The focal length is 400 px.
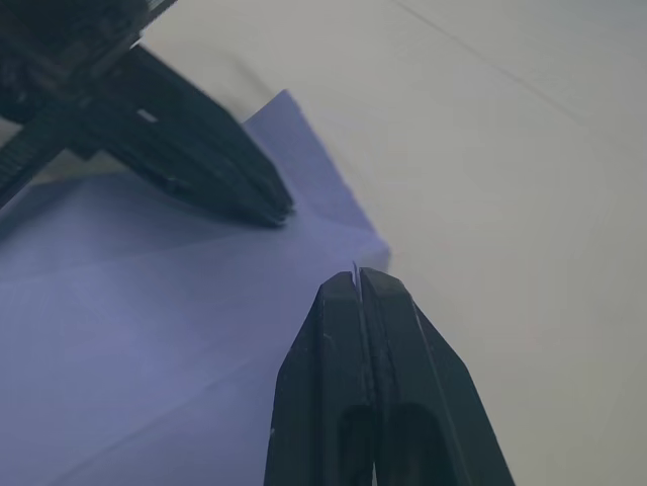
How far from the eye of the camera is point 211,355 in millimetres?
94

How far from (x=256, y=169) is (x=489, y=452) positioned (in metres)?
0.096

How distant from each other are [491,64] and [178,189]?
0.231 meters

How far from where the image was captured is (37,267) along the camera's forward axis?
0.353 ft

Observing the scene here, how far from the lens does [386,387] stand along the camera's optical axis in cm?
6.0

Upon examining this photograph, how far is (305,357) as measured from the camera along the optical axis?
67 millimetres

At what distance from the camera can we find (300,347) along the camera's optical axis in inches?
2.77

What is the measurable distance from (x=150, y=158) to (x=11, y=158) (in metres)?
0.037

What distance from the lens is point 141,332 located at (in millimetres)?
97

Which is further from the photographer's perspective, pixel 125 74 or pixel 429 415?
pixel 125 74

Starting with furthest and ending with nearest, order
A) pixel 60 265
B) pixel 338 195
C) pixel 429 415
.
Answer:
pixel 338 195 → pixel 60 265 → pixel 429 415

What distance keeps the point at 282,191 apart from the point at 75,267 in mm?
63

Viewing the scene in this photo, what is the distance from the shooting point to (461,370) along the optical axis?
0.066m

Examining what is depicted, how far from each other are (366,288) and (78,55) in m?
0.100

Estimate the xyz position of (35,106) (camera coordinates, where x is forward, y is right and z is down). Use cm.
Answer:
(11.2, -8.3, -3.8)

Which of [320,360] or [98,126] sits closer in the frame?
[320,360]

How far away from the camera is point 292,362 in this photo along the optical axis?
68mm

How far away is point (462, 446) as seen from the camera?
54 mm

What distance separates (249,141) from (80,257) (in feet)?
0.198

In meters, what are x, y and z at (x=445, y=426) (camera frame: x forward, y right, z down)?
(0.055, 0.017, 0.026)

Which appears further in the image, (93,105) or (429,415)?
(93,105)

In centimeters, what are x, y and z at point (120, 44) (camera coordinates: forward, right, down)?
(11.3, -5.9, -5.7)

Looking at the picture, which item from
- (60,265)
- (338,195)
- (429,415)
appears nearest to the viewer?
(429,415)
